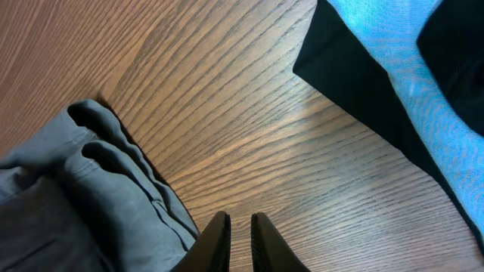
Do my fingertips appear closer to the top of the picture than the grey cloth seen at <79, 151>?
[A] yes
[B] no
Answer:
[B]
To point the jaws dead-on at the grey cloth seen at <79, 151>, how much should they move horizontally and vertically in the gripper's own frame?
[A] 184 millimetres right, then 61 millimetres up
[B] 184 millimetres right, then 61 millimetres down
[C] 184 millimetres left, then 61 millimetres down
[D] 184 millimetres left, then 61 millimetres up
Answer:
[C]
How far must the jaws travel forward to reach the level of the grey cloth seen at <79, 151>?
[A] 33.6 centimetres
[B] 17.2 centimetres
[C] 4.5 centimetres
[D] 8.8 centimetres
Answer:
[B]
